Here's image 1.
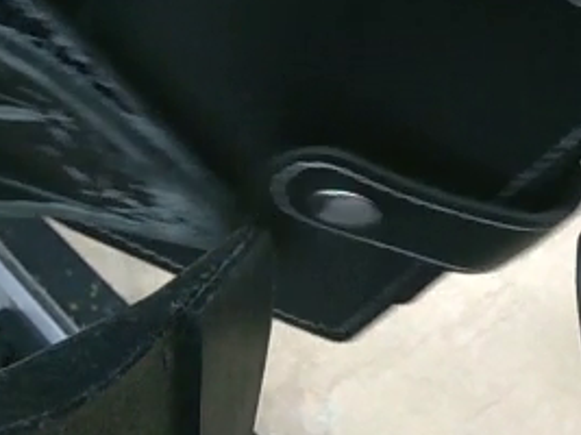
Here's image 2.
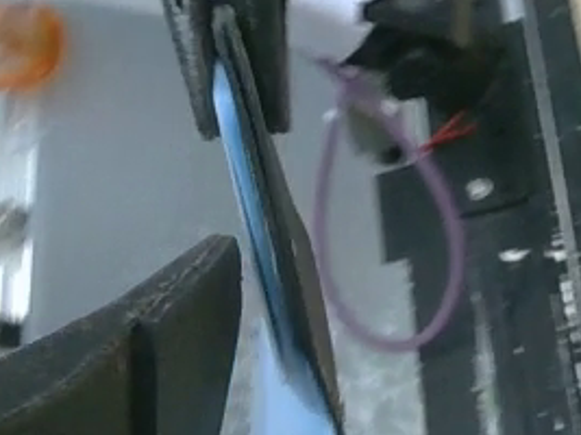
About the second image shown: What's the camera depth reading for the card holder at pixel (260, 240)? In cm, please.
14.5
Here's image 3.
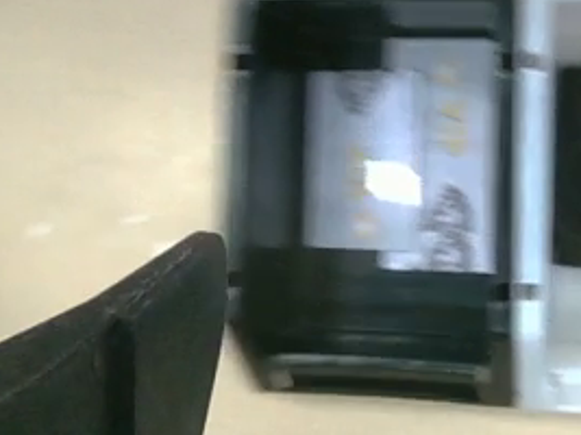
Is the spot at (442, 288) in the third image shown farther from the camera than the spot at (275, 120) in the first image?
Yes.
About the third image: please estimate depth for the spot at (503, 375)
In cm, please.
34.9
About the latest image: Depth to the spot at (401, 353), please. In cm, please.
38.3
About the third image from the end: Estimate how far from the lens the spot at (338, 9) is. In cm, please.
10.5
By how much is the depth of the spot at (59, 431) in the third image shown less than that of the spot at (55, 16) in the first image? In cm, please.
3.5
